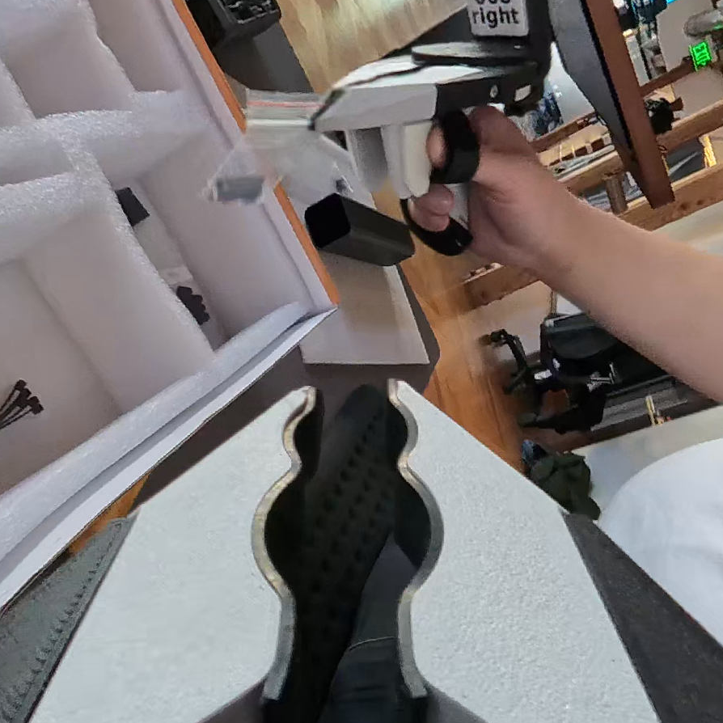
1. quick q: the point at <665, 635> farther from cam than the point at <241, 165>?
no
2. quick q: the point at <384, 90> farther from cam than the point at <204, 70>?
no
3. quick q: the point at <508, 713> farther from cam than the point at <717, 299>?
no
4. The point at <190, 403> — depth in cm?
30.4cm
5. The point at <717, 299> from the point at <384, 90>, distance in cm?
25.1cm
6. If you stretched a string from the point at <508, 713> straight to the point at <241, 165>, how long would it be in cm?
30.0cm
